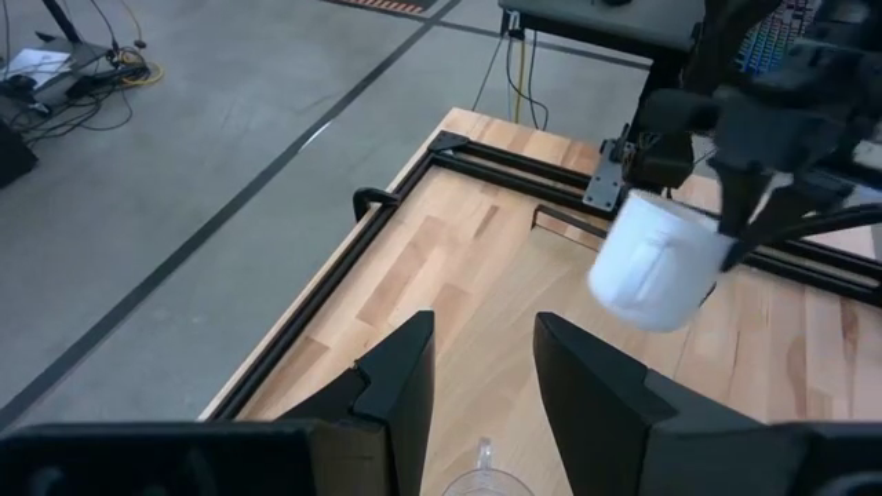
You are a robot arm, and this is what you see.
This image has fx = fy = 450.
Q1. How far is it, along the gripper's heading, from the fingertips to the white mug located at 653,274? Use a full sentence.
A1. The approach depth from the fingertips to the white mug located at 653,274 is about 210 mm.

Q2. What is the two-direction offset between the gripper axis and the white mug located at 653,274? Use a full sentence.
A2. To line the gripper up with the white mug located at 653,274 in its own frame, it should move 145 mm to the right and 73 mm down.

